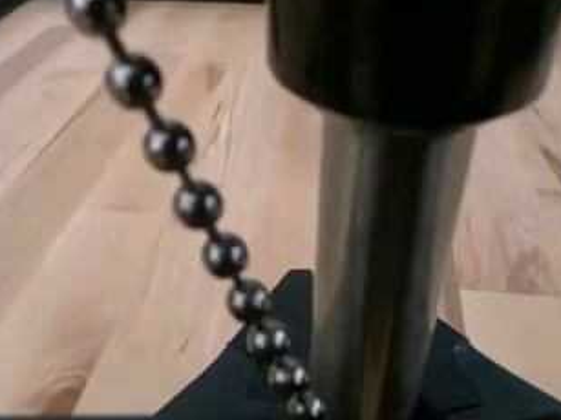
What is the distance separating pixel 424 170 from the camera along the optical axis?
0.05 metres

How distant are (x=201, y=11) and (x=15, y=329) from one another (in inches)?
14.21

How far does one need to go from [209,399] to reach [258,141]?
28.1 centimetres

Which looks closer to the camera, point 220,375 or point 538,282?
point 220,375

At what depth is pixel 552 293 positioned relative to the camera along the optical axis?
23.6 cm

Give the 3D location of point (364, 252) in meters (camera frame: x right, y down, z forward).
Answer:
(0.008, 0.004, 0.058)

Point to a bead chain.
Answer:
[172,145]

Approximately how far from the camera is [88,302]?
0.23m

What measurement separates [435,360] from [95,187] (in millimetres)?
247

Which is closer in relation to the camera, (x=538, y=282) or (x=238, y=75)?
(x=538, y=282)

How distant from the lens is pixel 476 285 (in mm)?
242

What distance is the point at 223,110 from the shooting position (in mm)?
368

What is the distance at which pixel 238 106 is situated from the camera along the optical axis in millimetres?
371

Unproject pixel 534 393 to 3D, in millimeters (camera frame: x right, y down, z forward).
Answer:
(28, 20, 65)

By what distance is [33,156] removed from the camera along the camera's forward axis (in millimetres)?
309

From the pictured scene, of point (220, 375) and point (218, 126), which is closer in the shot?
point (220, 375)

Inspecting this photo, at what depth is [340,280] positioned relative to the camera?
0.199ft

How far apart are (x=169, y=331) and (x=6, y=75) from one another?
25.1 centimetres
